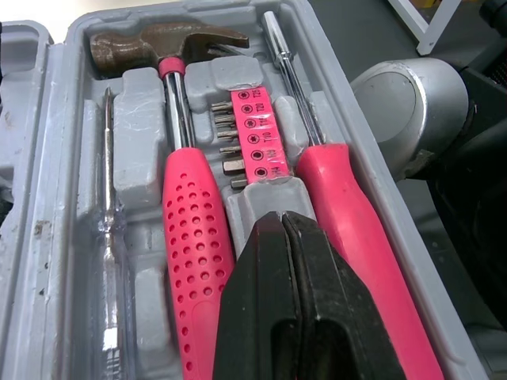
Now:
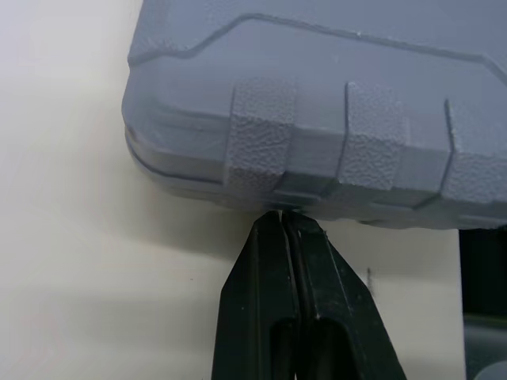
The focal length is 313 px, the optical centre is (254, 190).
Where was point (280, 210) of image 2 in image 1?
on the gripper
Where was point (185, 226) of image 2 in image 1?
out of view
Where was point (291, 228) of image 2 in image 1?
on the gripper
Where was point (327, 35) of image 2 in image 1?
out of view
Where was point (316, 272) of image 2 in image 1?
on the gripper
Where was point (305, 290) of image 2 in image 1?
on the gripper
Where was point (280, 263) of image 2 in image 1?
on the gripper
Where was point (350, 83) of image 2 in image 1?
out of view
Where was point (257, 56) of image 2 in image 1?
out of view
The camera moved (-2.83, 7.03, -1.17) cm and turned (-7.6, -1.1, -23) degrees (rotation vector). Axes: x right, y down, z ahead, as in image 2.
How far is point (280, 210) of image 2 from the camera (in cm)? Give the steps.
In image 1: it moves with the camera, so can't triangulate
Estimated depth ≈ 8.7 cm
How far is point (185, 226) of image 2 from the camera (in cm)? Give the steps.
In image 1: out of view, so can't triangulate
Estimated depth ≈ 10.1 cm
